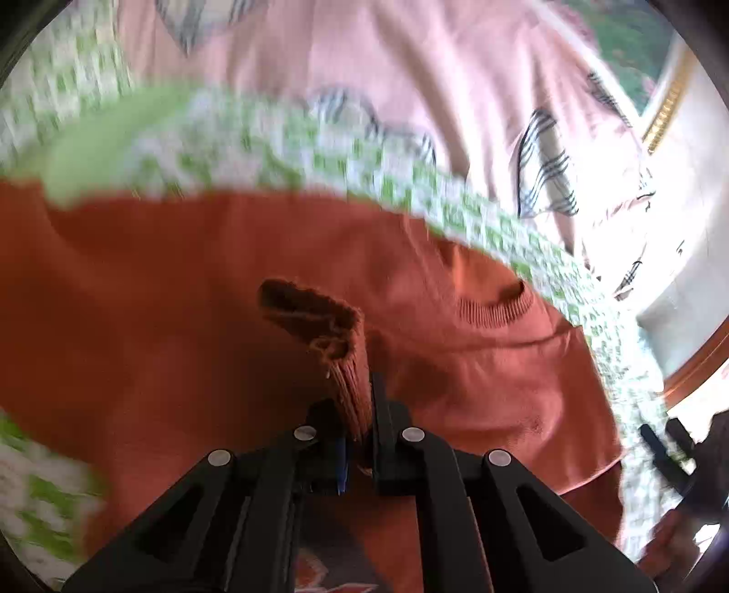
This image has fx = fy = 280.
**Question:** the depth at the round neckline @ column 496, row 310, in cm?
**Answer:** Somewhere near 26.2 centimeters.

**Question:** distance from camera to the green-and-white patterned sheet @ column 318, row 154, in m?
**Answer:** Somewhere near 0.267 meters.

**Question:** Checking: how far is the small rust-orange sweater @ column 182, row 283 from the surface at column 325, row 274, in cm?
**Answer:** I'd say 9.4 centimeters.

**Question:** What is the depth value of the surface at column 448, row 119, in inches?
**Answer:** The surface at column 448, row 119 sits about 12.0 inches away.

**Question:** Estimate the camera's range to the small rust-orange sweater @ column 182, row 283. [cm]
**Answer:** I'd say 14.1 centimeters.

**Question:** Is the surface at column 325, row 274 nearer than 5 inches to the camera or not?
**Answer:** No

